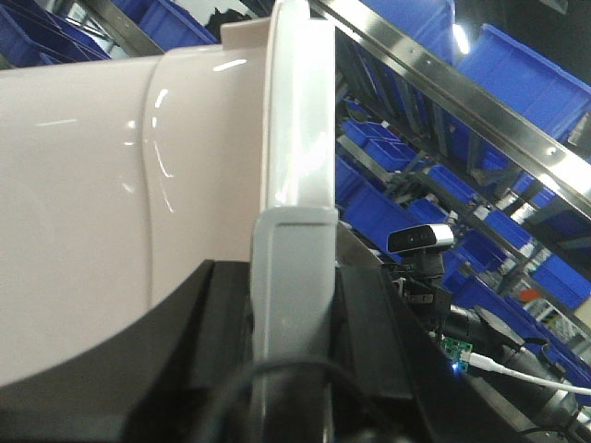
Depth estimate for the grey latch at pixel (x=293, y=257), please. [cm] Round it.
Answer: Close to 9 cm.
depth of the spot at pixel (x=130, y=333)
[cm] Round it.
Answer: The camera is 8 cm from the spot at pixel (x=130, y=333).
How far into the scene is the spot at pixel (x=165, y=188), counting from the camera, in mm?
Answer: Roughly 173 mm.
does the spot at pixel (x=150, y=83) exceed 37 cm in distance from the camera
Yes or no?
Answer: no
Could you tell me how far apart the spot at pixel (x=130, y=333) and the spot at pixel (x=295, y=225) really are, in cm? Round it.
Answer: Somewhere around 4 cm.
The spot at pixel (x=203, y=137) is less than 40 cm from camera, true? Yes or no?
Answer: yes
